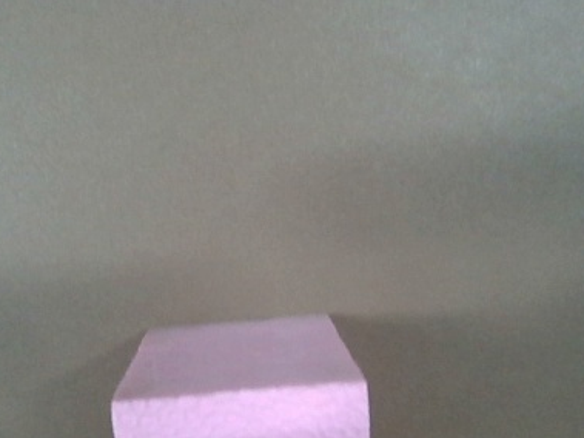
> Find the distance between the spot at (199, 349) and the camera.
The spot at (199, 349) sits about 0.167 meters away.
> How far is the spot at (199, 349) away from the spot at (162, 68)?
Close to 0.085 meters.
> The spot at (43, 19) is how far from the camera?
0.181 meters from the camera.
> What's the straight distance from the spot at (74, 400) over to the spot at (376, 85)?
Straight line: 0.141 meters.
> How far off is the spot at (67, 320) from whoever took this picture?
It's roughly 0.189 meters from the lens.
